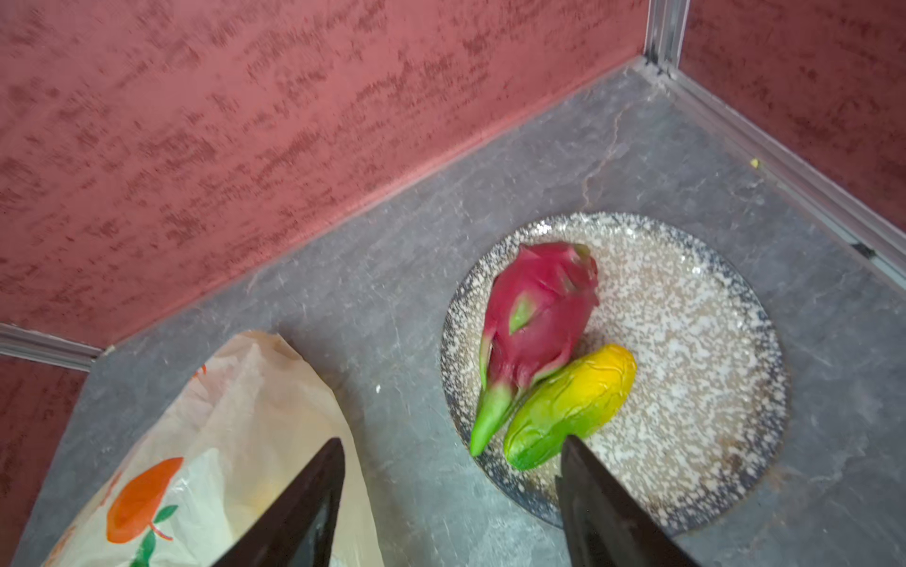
Measure the green-yellow mango for me, longest side. Measure in cm. Number only. 11.9
please estimate depth for the green-yellow mango
Measure in cm. Number only. 24.2
Need depth of the round speckled grey plate from the camera. Measure in cm. Number only. 26.8
